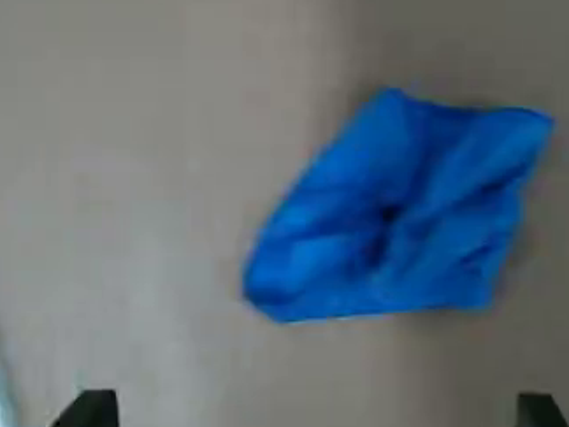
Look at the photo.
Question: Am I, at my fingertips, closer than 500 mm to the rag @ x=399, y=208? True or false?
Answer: true

